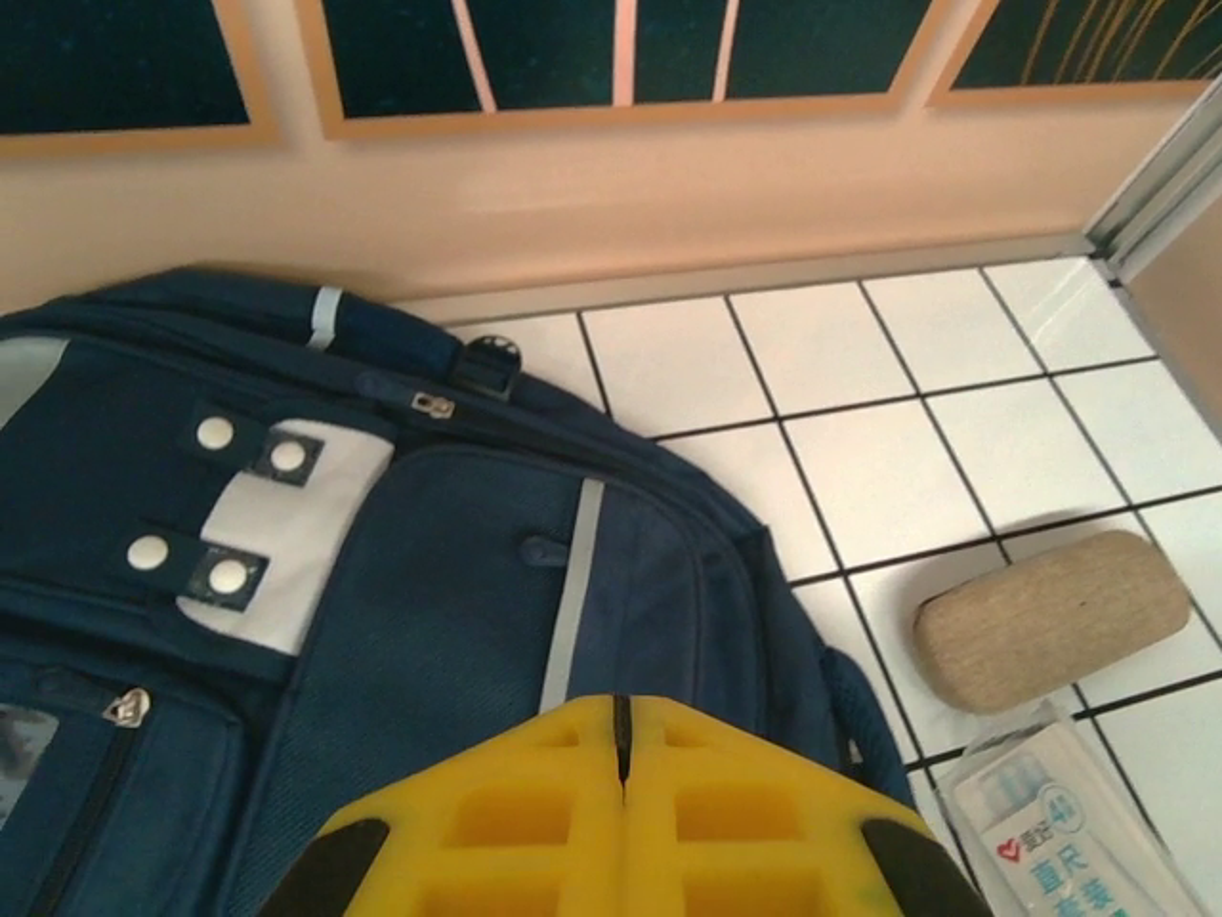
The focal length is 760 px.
> width of the tan pouch? I need it in m. Format: JSON
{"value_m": 0.061}
> Depth to the backpack, please. I need it in m. Format: JSON
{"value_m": 0.300}
> What distance is the tan pouch from the camera at? I need it in m. Format: JSON
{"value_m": 0.366}
